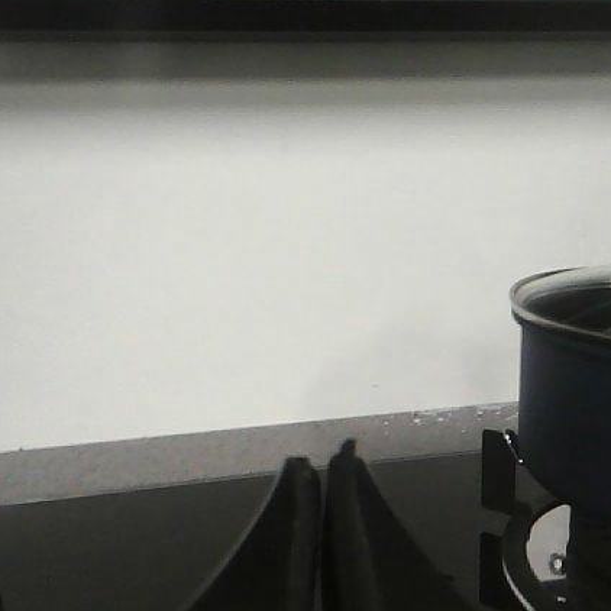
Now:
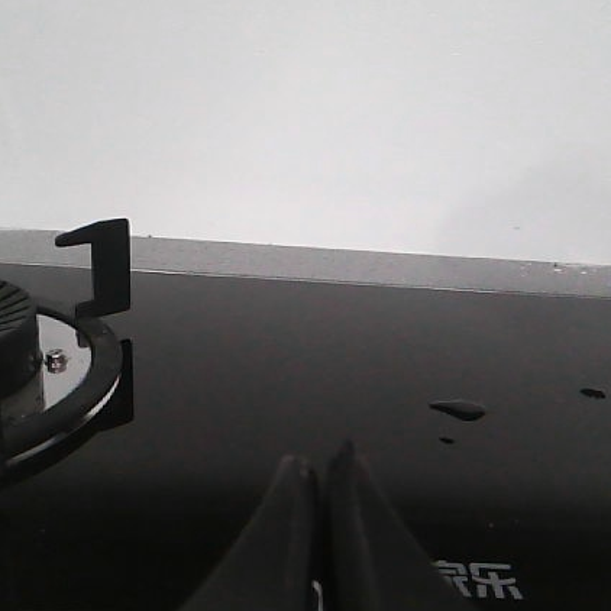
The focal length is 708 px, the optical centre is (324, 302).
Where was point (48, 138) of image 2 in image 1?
out of view
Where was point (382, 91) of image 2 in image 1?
[233, 285]
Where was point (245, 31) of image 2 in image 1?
[94, 250]
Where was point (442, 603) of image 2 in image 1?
on the gripper
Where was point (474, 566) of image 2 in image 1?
out of view
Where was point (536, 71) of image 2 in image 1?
[367, 250]
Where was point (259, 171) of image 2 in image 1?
[125, 371]
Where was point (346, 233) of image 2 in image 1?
[218, 415]
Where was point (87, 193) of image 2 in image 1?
out of view
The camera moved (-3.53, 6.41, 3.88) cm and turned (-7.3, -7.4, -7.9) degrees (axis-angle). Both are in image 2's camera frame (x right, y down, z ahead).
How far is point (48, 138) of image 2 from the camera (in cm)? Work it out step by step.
In image 1: out of view, so can't triangulate
Depth by eye ≈ 52.2 cm
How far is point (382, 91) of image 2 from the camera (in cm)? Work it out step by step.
In image 1: (233, 285)
Lens distortion: small
Without the rotation = (233, 285) rotated by (7.3, 7.4, 7.9) degrees = (334, 188)
Parallax in y = 188 − 91 = 97 px
Pixels from centre = 188 − 302 = -114 px
Depth = (focal length × move down − pixels from centre × move ahead) / parallax = (708 × 6.41 − (-114) × 3.88) / 97 = (4538.28 − (-442.32)) / 97 = 4980.6 / 97 = 51.3 cm
